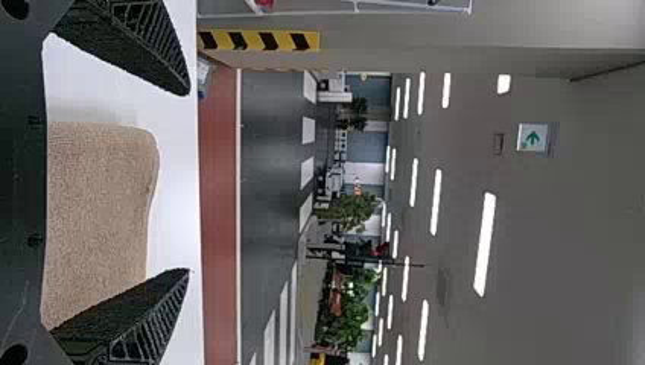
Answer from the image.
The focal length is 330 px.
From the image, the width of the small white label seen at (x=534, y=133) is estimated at 0.2 m.
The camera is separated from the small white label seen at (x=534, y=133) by 2.7 m.
